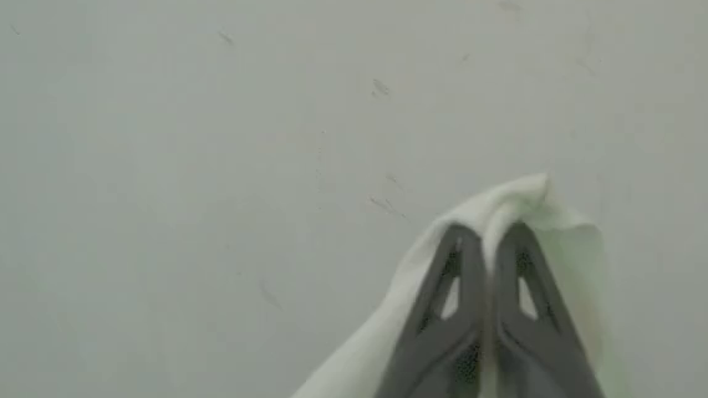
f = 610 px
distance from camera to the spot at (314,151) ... 485 millimetres
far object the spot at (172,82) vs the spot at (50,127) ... the spot at (50,127)
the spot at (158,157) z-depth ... 557 millimetres
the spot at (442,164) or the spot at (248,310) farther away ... the spot at (248,310)
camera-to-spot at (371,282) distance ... 508 millimetres
